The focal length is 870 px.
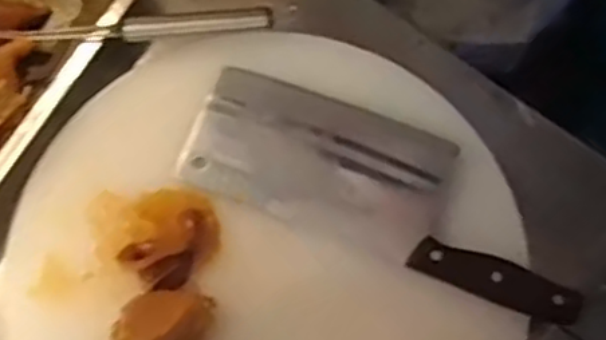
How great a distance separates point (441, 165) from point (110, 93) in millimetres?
256

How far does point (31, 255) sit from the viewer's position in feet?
2.102

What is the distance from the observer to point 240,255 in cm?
63.4

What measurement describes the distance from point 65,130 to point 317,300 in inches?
9.00

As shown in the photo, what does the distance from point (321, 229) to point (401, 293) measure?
7.4 cm

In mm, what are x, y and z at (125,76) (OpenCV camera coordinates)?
(-137, -72, 668)

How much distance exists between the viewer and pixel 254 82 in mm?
663

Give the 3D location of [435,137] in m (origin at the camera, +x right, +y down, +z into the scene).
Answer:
(0.097, -0.024, 0.647)

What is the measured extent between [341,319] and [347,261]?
0.041m

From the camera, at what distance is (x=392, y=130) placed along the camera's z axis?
647 millimetres

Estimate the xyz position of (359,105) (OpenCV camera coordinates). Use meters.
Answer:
(0.042, -0.048, 0.650)

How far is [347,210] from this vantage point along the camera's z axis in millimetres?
637

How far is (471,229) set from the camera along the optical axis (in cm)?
62.9

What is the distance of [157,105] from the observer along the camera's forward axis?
0.667 m

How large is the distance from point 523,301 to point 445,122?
14.2 centimetres

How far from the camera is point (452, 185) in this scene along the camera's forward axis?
64.0 cm

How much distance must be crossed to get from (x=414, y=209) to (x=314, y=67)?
130 mm

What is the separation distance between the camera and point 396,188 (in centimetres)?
63.8
